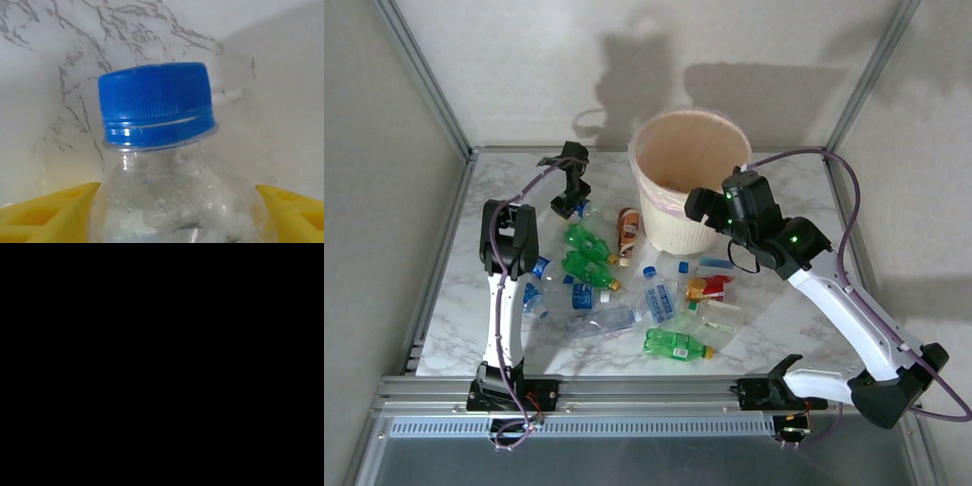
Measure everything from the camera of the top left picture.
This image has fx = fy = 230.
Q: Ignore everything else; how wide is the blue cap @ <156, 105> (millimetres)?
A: 26 millimetres.
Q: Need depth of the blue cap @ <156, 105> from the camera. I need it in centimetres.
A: 7 centimetres.
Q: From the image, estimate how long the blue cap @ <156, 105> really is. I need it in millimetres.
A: 37 millimetres.
